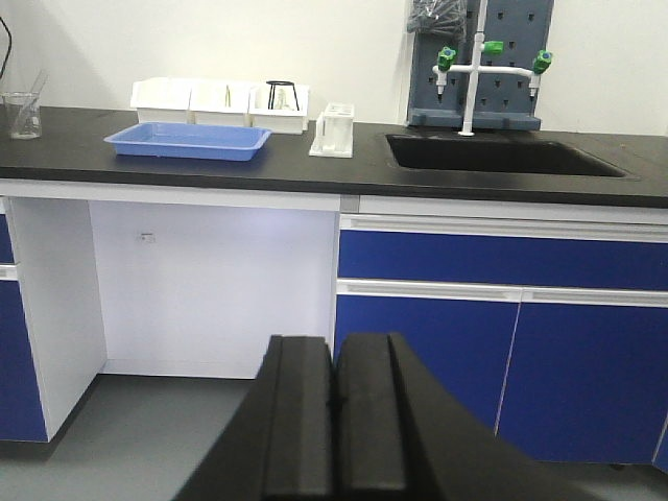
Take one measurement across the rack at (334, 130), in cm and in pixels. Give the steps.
Physical size ≈ 9.4 cm
Edges: (315, 130), (353, 131)
Size in the image = sqrt((353 - 315)^2 + (131 - 130)^2) = 38 px
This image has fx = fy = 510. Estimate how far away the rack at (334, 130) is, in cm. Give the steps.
Depth = focal length * physical size / size in the image = 510 * 9.4 / 38 = 126.2 cm
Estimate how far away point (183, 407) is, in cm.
151.3
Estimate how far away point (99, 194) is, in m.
1.01
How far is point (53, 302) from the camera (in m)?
1.25
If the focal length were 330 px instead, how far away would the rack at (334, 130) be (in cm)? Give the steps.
Depth = focal length * physical size / size in the image = 330 * 9.4 / 38 = 81.6 cm
